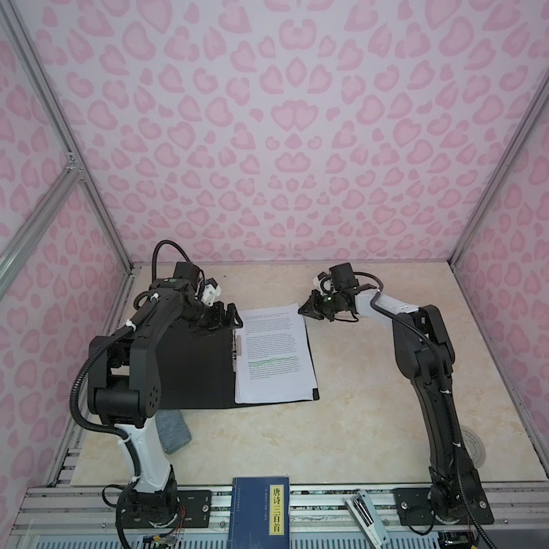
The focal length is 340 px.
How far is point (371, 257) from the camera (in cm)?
125.8
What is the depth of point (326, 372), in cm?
96.3
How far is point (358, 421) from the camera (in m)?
0.878
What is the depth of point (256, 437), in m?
0.852
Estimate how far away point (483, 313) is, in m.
1.130
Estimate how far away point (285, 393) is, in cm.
91.1
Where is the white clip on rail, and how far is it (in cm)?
(360, 502), 73.7 cm
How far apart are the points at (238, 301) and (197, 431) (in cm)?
42.1
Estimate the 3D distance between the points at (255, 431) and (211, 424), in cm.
11.3
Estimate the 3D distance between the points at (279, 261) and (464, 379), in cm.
74.2
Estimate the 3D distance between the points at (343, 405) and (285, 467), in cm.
21.7
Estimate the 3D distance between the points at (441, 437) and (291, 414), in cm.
36.1
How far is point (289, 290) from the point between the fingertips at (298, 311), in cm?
11.4
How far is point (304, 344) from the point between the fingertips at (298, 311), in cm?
11.6
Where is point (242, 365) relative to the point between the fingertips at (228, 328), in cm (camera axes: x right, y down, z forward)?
3.7, 10.9, 2.9
